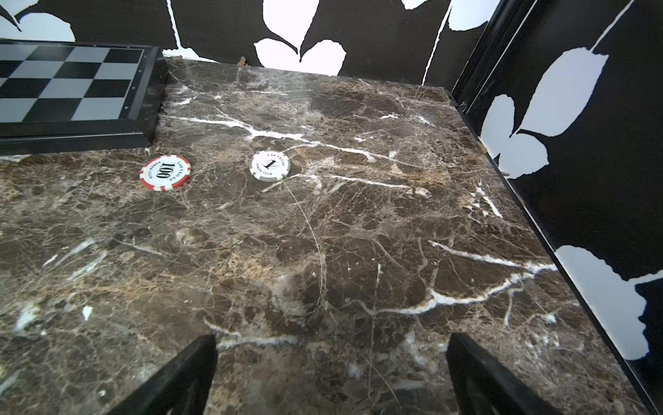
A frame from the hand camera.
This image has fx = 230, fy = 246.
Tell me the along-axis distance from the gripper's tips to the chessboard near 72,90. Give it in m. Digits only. 0.17
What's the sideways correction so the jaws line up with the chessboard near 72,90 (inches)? left 9
